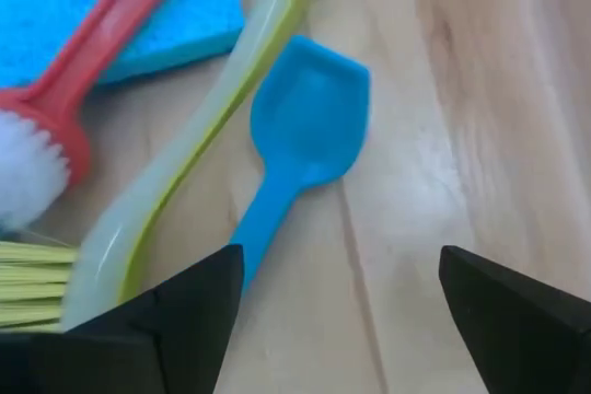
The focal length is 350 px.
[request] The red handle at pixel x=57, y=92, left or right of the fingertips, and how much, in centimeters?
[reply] left: 9.6 cm
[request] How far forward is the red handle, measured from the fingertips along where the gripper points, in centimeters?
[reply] 2.9 cm
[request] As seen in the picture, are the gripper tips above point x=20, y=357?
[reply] yes
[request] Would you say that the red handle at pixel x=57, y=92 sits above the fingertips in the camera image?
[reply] yes
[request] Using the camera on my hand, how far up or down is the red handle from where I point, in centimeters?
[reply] up: 4.8 cm
